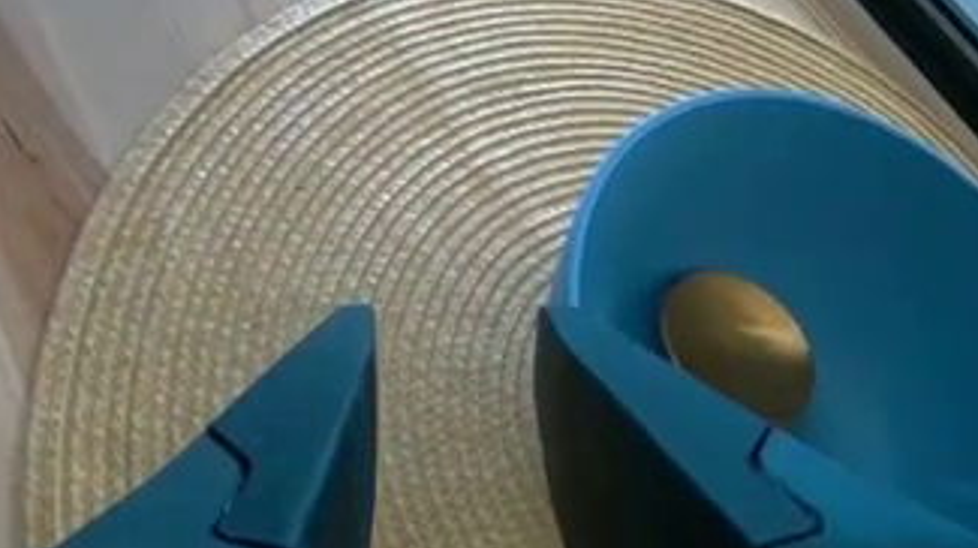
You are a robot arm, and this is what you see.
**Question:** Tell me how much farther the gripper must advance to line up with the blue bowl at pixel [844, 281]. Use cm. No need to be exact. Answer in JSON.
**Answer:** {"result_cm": 18}

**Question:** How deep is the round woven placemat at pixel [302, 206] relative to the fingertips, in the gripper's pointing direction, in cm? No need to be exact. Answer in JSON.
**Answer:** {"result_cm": 19}

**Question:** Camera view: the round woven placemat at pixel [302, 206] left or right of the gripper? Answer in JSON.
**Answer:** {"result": "left"}

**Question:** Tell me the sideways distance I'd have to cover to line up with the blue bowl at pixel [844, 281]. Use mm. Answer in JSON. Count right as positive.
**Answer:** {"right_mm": 134}

